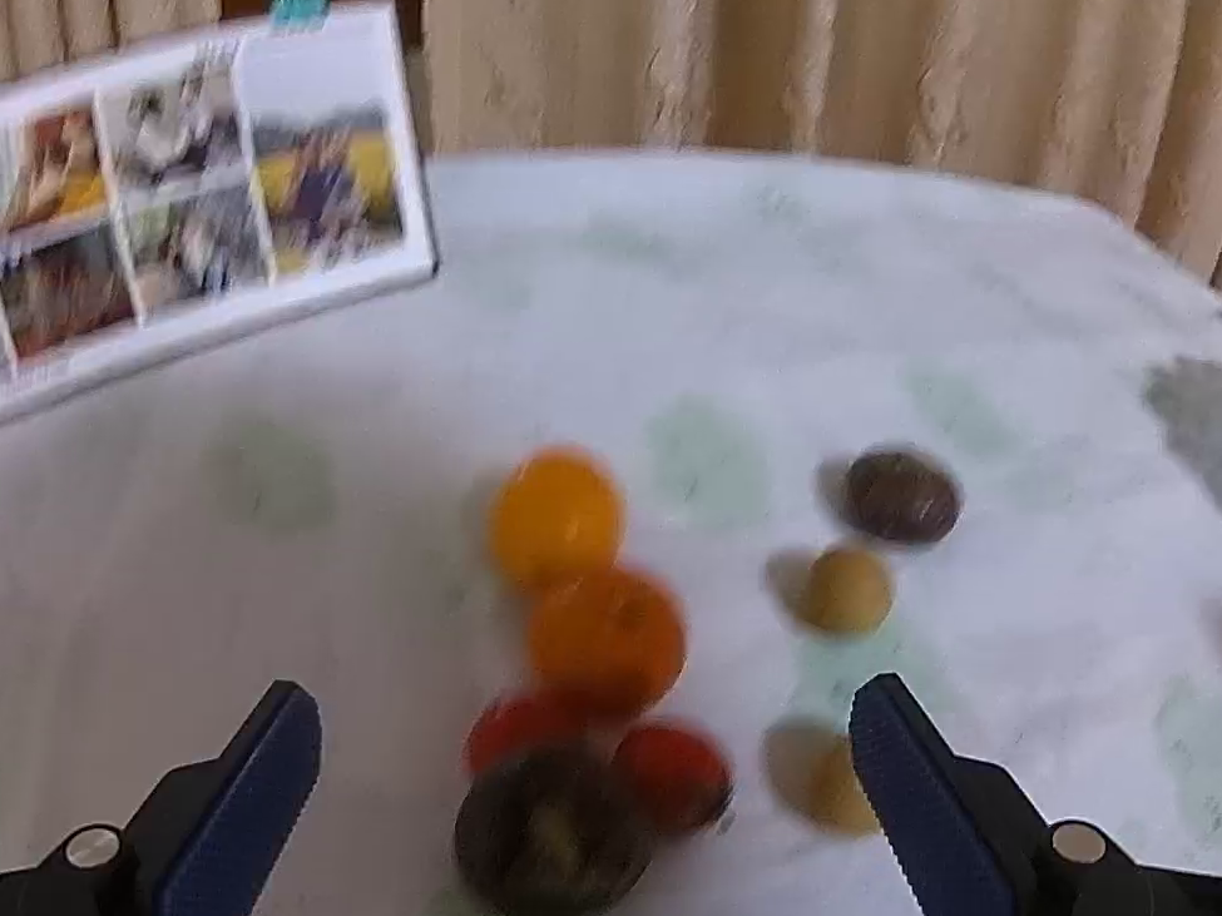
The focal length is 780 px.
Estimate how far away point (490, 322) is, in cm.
33.7
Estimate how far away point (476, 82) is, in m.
0.608
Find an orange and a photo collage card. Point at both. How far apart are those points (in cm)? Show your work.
Orange: pixel (554, 524), depth ≈ 20.6 cm
Photo collage card: pixel (67, 229), depth ≈ 26.7 cm
Gap across the image ≈ 24.7 cm
Depth gap = 26.7 - 20.6 = 6.1 cm
Total distance = √(gap across the image² + depth gap²) = √(24.7² + 6.1²) = 25.4 cm
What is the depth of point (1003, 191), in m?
0.521
